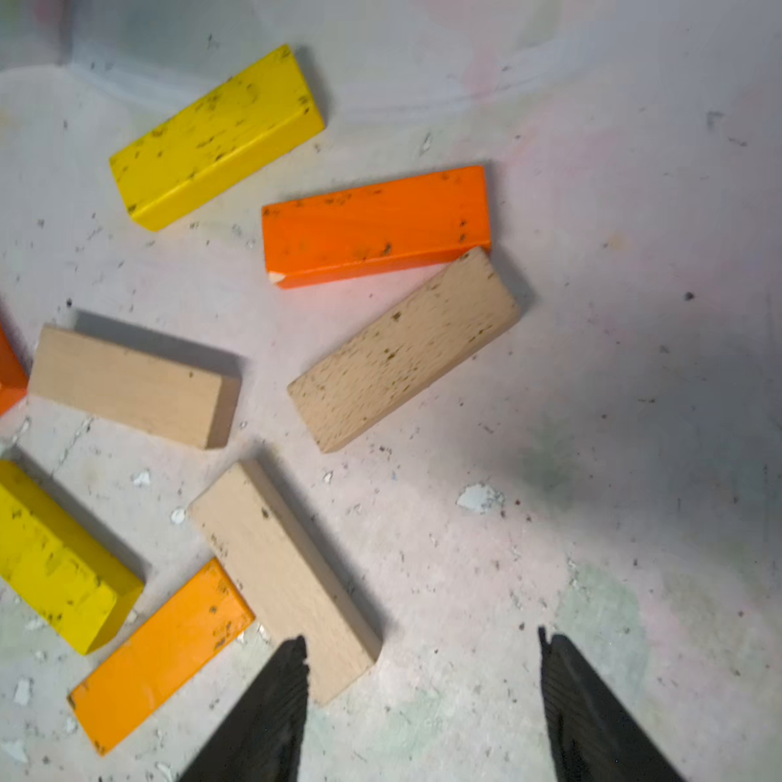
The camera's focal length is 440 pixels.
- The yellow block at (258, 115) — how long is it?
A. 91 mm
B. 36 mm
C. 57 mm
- A
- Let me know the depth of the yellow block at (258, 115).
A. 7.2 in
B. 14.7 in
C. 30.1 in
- A
